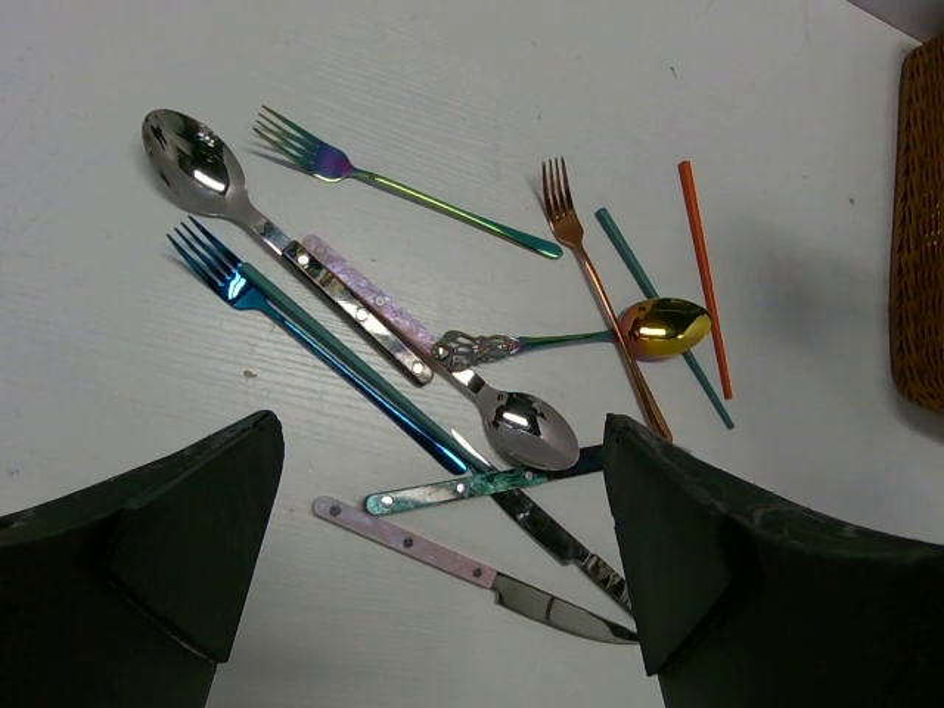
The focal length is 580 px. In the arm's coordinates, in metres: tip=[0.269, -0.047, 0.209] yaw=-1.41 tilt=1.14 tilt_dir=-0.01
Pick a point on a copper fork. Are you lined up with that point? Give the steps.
Copper fork: at (558, 202)
Where the gripper would land if lowered vertically: (330, 460)
Gap right in the image ~ 0.145 m
Gap up in the image ~ 0.181 m
Image right, in the arm's axes = (cos(yaw), sin(yaw)) = (cos(-1.41), sin(-1.41)) = (0.160, -0.987)
Image up, in the arm's axes = (-sin(yaw), cos(yaw)) = (0.987, 0.160)
Move = gap right * image right + gap up * image up = 0.145 * (0.160, -0.987) + 0.181 * (0.987, 0.160) = (0.202, -0.114) m
Target = tip + move = (0.269, -0.047) + (0.202, -0.114) = (0.471, -0.161) m
Distance to move = sqrt(0.202**2 + (-0.114)**2) = 0.232 m
Lined up (within 0.02 m)? 0.232 >= 0.02, so no
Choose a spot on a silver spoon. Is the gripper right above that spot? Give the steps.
Silver spoon: at (195, 162)
Where the gripper would land if lowered vertically: (330, 460)
Gap right in the image ~ -0.085 m
Gap up in the image ~ 0.155 m
Image right, in the arm's axes = (cos(yaw), sin(yaw)) = (cos(-1.41), sin(-1.41)) = (0.160, -0.987)
Image up, in the arm's axes = (-sin(yaw), cos(yaw)) = (0.987, 0.160)
Move = gap right * image right + gap up * image up = -0.085 * (0.160, -0.987) + 0.155 * (0.987, 0.160) = (0.139, 0.109) m
Target = tip + move = (0.269, -0.047) + (0.139, 0.109) = (0.408, 0.062) m
Distance to move = sqrt(0.139**2 + 0.109**2) = 0.177 m
Lined up (within 0.02 m)? 0.177 >= 0.02, so no
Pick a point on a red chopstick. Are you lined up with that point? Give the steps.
Red chopstick: at (686, 173)
Where the gripper would land if lowered vertically: (330, 460)
Gap right in the image ~ 0.258 m
Gap up in the image ~ 0.227 m
Image right, in the arm's axes = (cos(yaw), sin(yaw)) = (cos(-1.41), sin(-1.41)) = (0.160, -0.987)
Image up, in the arm's axes = (-sin(yaw), cos(yaw)) = (0.987, 0.160)
Move = gap right * image right + gap up * image up = 0.258 * (0.160, -0.987) + 0.227 * (0.987, 0.160) = (0.265, -0.218) m
Target = tip + move = (0.269, -0.047) + (0.265, -0.218) = (0.534, -0.265) m
Distance to move = sqrt(0.265**2 + (-0.218)**2) = 0.343 m
Lined up (within 0.02 m)? 0.343 >= 0.02, so no
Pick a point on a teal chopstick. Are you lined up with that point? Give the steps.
Teal chopstick: at (605, 217)
Where the gripper would land if lowered vertically: (330, 460)
Gap right in the image ~ 0.183 m
Gap up in the image ~ 0.176 m
Image right, in the arm's axes = (cos(yaw), sin(yaw)) = (cos(-1.41), sin(-1.41)) = (0.160, -0.987)
Image up, in the arm's axes = (-sin(yaw), cos(yaw)) = (0.987, 0.160)
Move = gap right * image right + gap up * image up = 0.183 * (0.160, -0.987) + 0.176 * (0.987, 0.160) = (0.203, -0.152) m
Target = tip + move = (0.269, -0.047) + (0.203, -0.152) = (0.472, -0.199) m
Distance to move = sqrt(0.203**2 + (-0.152)**2) = 0.254 m
Lined up (within 0.02 m)? 0.254 >= 0.02, so no
